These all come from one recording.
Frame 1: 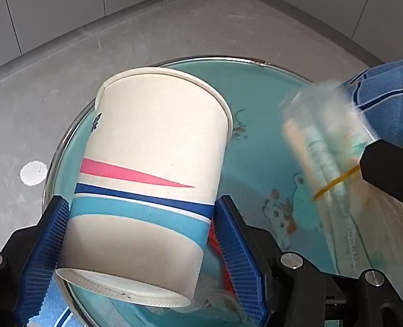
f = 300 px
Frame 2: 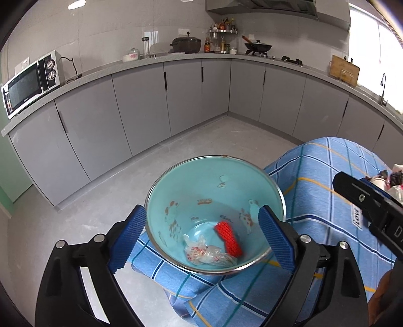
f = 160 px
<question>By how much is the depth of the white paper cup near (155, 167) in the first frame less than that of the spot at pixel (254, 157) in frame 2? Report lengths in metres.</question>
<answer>1.168 m</answer>
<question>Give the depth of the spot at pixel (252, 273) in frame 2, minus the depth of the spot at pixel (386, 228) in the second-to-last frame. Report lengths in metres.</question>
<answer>0.067 m</answer>
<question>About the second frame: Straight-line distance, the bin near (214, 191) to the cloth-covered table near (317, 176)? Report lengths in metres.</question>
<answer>0.232 m</answer>
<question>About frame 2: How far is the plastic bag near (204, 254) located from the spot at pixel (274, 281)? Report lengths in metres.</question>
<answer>0.181 m</answer>
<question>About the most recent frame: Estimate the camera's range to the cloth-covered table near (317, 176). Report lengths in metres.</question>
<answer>0.236 m</answer>
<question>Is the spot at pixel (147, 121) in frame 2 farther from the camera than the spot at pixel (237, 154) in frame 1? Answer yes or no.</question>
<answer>yes</answer>
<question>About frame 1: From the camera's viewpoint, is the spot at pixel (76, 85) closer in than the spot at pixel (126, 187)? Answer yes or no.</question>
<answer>no</answer>
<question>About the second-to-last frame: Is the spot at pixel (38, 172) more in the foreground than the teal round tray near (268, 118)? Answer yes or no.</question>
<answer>no</answer>
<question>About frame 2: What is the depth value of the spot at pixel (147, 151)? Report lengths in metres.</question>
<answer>1.266 m</answer>
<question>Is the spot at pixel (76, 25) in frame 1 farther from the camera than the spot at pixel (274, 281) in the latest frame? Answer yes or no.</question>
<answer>yes</answer>
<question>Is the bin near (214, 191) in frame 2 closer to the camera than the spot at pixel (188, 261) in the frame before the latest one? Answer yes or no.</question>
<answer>no</answer>
